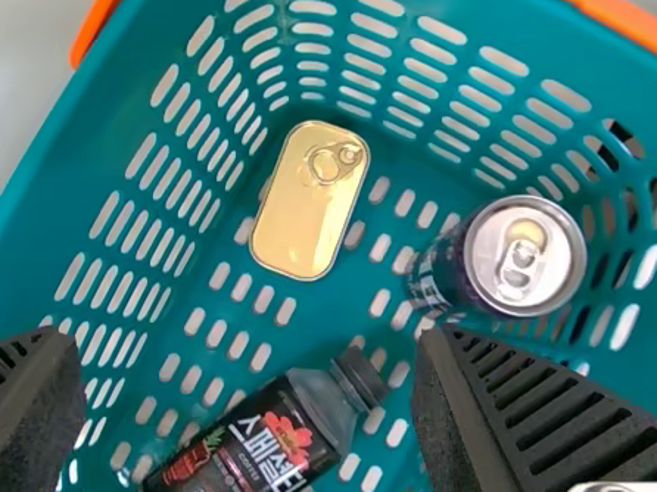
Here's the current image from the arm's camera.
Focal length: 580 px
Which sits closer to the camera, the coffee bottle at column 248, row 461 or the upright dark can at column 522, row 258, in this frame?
upright dark can
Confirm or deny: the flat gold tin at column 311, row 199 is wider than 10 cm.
No.
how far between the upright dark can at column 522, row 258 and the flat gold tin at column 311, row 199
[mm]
148
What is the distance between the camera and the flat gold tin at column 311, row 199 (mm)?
366
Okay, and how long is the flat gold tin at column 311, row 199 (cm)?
10.0
